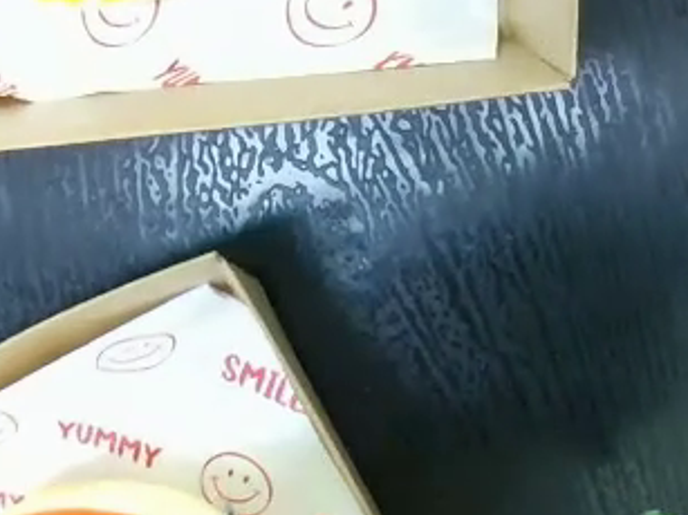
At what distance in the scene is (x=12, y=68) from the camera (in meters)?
0.156

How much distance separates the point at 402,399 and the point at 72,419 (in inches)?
2.80

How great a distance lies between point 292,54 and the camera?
156mm

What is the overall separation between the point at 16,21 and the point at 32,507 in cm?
10.1

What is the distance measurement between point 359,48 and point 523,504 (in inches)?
4.24

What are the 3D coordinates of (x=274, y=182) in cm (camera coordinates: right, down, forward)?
(-1.5, -1.6, 17.0)

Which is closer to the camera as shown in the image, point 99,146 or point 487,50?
point 487,50

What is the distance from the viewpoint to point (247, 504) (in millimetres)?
162

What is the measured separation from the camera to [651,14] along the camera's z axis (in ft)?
0.495

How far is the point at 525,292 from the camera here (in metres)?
0.167

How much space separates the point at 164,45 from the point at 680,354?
12.6 cm

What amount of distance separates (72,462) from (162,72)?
8.2cm

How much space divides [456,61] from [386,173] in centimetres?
2.8

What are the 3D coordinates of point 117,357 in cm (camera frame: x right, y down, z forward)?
(-4.5, 1.9, 15.5)

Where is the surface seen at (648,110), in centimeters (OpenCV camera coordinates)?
(6.1, -3.1, 15.5)

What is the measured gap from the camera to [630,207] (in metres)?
0.160

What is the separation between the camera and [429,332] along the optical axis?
0.566 ft

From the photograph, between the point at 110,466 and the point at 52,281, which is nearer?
the point at 110,466

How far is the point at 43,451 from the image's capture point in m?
0.161

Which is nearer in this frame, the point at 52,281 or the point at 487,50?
the point at 487,50

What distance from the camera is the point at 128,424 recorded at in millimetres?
158
